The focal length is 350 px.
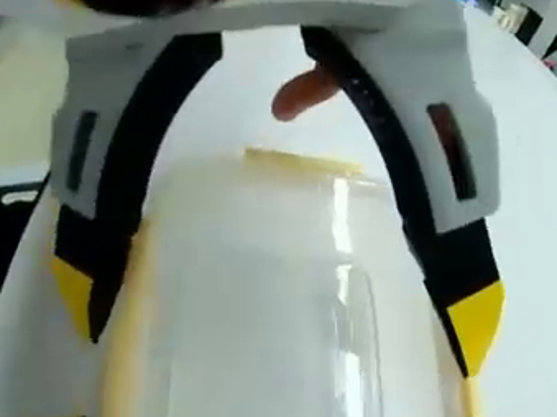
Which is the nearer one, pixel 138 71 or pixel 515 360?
pixel 138 71

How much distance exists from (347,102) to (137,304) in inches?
11.71

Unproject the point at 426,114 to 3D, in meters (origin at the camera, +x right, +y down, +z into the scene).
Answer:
(0.037, -0.026, 0.081)

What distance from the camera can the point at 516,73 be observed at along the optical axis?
2.282 ft

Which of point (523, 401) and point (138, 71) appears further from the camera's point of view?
point (523, 401)

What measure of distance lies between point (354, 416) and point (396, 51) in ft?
0.595

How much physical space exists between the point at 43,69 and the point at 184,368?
82.68 inches

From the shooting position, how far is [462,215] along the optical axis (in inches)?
3.48

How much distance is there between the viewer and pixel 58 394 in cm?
14.6

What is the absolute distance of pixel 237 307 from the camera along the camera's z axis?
200mm

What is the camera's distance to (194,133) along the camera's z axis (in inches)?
11.66

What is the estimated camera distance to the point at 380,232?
0.257m

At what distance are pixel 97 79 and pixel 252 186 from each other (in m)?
0.182

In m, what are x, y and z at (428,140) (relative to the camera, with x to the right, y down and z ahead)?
(0.038, -0.019, 0.083)

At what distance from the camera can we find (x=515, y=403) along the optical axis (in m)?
0.181

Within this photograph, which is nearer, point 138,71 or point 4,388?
point 138,71

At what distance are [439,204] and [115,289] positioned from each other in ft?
0.386

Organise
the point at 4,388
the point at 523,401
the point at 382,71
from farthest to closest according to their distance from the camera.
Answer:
the point at 523,401, the point at 4,388, the point at 382,71

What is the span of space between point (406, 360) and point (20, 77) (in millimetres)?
2210

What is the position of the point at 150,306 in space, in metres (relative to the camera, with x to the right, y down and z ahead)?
(-0.077, 0.057, 0.192)

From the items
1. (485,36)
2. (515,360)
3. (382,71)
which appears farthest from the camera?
(485,36)

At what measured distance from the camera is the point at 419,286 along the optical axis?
0.759 ft

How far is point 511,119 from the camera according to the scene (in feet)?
1.556
